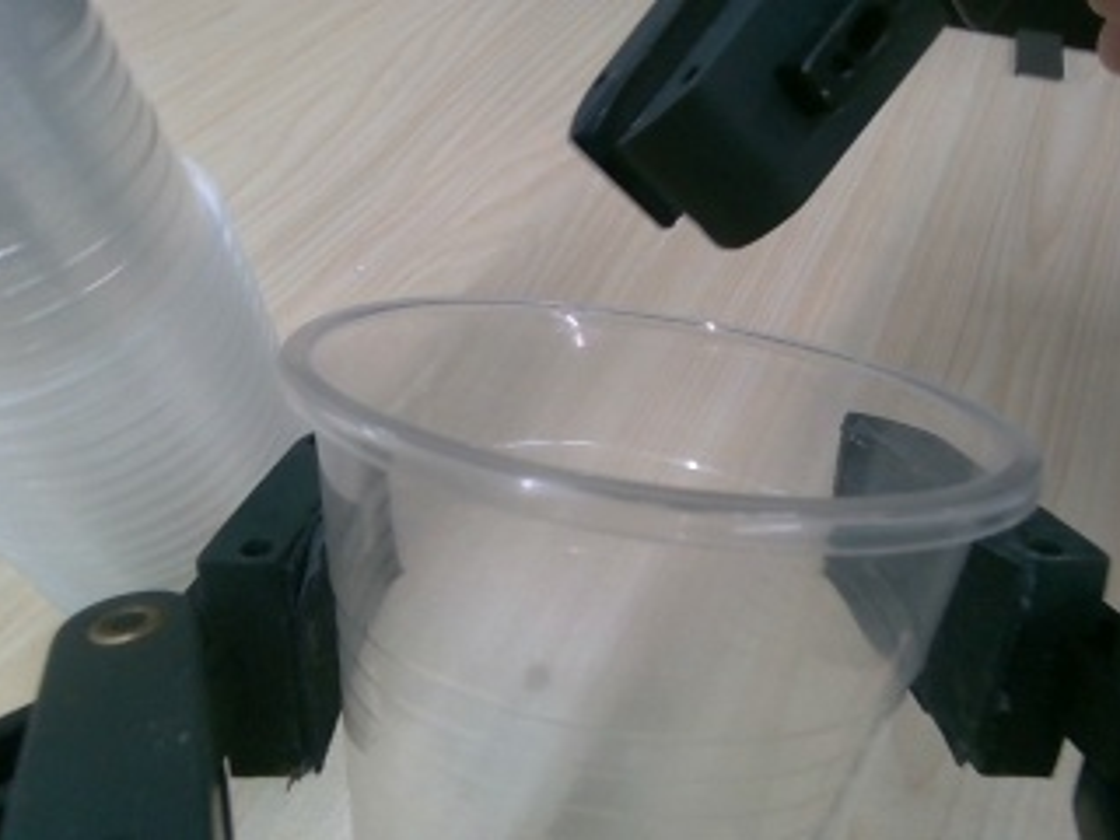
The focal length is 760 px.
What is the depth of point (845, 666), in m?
0.07
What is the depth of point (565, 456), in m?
0.15
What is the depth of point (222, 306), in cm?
13.8
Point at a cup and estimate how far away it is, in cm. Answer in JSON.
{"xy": [642, 617], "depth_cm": 6.1}
